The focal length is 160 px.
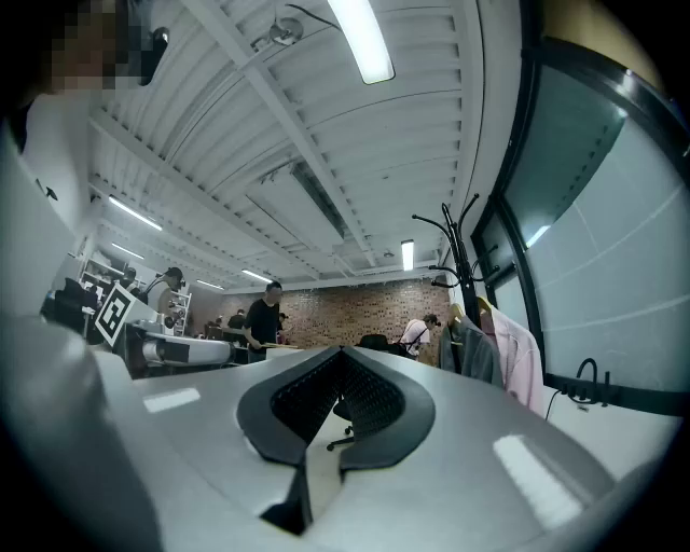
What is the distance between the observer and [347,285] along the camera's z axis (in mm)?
4539

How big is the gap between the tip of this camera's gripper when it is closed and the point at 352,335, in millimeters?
4198

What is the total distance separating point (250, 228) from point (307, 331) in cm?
317.6

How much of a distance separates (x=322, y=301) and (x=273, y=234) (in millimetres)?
2423

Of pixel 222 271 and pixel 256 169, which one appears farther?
pixel 222 271

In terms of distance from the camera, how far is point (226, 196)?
2.039 m

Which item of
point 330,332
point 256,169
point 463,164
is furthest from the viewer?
point 330,332

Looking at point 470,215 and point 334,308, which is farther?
point 334,308

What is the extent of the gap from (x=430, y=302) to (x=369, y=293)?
5.089 ft

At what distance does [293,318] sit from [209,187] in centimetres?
407.0

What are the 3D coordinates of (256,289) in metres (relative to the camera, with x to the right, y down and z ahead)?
(-3.100, 0.685, 5.319)

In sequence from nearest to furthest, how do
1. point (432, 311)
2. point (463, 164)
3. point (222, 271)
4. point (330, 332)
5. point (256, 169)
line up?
1. point (463, 164)
2. point (256, 169)
3. point (432, 311)
4. point (330, 332)
5. point (222, 271)

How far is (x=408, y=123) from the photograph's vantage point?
1.197 m

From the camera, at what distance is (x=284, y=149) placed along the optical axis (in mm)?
1480

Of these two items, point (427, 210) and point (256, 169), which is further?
point (427, 210)

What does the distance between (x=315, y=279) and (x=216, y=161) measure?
3.968m

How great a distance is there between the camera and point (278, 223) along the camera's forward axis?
2.546 meters

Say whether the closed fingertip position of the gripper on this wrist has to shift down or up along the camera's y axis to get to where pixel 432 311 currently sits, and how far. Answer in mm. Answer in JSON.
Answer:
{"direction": "down", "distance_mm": 908}

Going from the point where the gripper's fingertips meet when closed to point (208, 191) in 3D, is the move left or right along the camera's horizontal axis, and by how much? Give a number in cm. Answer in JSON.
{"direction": "left", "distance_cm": 202.5}

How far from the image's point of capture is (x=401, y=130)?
1.279m

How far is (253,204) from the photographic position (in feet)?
7.360

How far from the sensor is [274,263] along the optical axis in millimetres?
4414

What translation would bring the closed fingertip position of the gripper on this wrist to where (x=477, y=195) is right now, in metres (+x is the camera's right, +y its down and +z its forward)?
(0.564, -0.364, 0.426)

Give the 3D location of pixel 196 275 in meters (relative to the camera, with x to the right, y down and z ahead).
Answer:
(-5.451, 0.200, 4.818)

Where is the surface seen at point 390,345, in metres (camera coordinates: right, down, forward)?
(0.525, 0.844, 1.684)

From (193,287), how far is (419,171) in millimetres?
7579

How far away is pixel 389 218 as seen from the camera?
2566 millimetres
